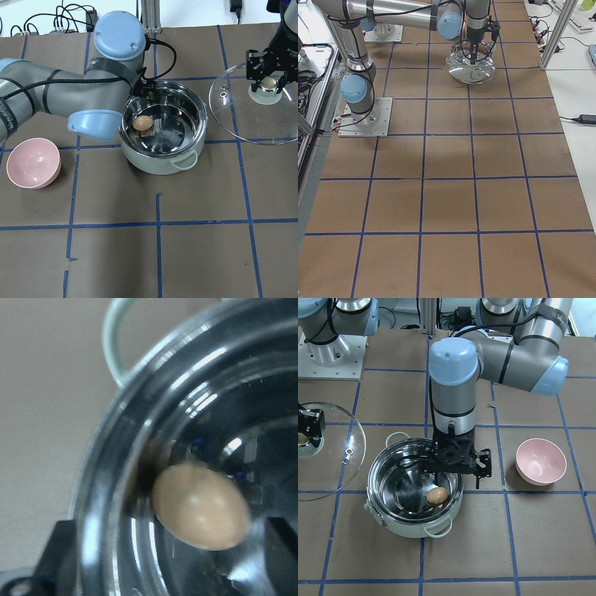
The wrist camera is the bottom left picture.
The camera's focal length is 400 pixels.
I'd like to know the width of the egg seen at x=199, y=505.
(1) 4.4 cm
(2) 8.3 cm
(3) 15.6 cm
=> (1)
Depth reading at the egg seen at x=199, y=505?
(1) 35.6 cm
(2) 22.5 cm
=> (2)
